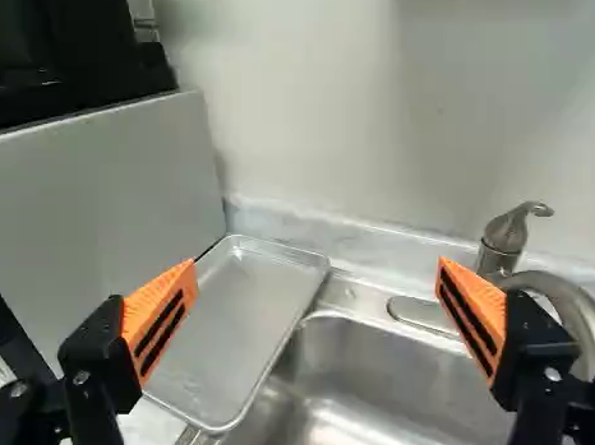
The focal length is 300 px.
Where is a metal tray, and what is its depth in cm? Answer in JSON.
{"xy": [245, 325], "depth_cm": 46.2}
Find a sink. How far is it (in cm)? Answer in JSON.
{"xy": [392, 395], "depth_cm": 48.2}
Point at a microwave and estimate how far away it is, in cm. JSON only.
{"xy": [100, 216], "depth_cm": 37.0}
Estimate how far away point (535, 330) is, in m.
0.110
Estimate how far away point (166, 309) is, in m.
0.146
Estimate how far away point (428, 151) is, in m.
0.474
